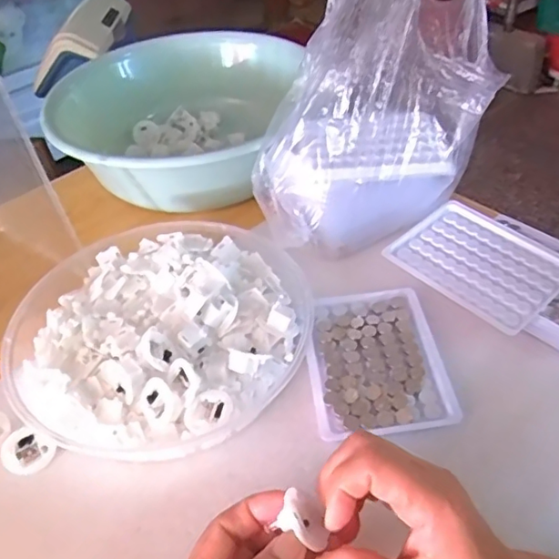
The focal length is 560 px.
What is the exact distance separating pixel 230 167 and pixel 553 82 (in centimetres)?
226.3

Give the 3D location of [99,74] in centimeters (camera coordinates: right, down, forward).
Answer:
(-19.8, -22.6, 62.8)

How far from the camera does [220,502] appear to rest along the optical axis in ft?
1.187

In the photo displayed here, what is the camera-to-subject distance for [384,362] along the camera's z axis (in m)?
0.413

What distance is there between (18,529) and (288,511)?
7.27 inches

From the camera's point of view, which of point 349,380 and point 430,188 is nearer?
point 349,380

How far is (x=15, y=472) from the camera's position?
1.232 feet

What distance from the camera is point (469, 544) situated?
259 mm

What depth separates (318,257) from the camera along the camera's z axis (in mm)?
509

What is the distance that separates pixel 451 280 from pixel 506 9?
88.45 inches

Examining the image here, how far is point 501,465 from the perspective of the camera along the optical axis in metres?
0.364

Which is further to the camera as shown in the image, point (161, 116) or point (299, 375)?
point (161, 116)

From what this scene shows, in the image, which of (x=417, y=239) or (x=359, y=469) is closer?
(x=359, y=469)

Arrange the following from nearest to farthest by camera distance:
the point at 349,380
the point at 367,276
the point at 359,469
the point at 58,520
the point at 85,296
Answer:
the point at 359,469 < the point at 58,520 < the point at 349,380 < the point at 85,296 < the point at 367,276

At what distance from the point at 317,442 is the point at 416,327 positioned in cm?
12.1

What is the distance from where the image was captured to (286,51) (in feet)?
2.225

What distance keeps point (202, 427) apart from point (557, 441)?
0.789 ft

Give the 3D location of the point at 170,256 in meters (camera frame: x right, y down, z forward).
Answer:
(-0.092, -0.020, 0.481)

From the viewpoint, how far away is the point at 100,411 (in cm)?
39.1

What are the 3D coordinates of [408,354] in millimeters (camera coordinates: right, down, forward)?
(96, 56, 416)

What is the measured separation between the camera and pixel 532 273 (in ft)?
1.458

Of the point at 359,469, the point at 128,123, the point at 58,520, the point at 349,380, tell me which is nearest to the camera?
the point at 359,469
